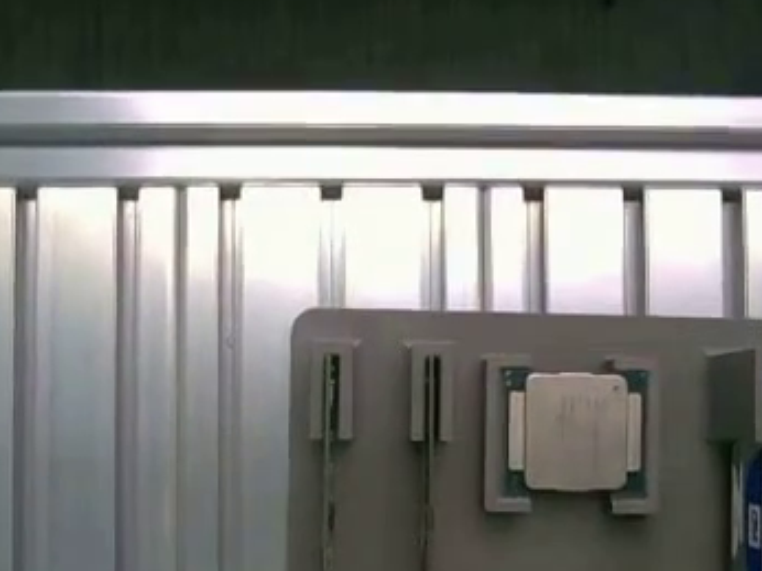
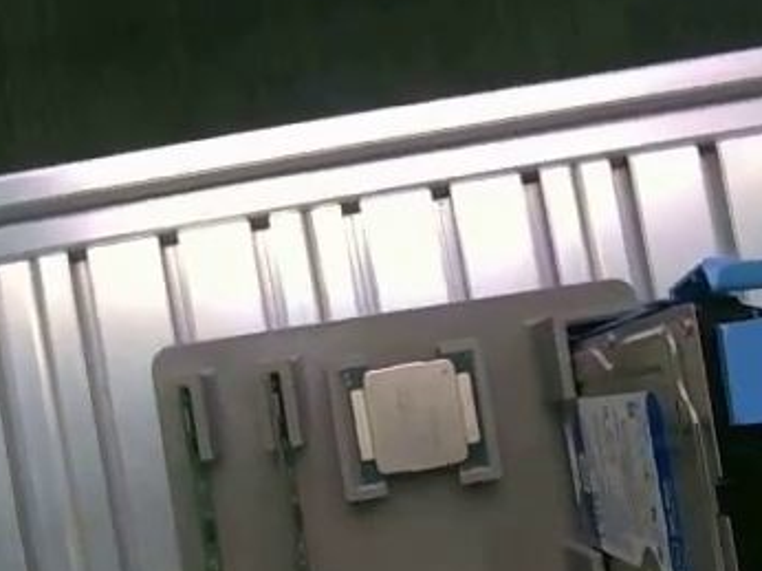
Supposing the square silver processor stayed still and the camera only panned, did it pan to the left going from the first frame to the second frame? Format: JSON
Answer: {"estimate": "no"}
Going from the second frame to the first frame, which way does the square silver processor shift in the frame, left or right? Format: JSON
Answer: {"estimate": "right"}
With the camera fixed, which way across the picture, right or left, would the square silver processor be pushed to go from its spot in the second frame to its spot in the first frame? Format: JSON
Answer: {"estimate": "right"}
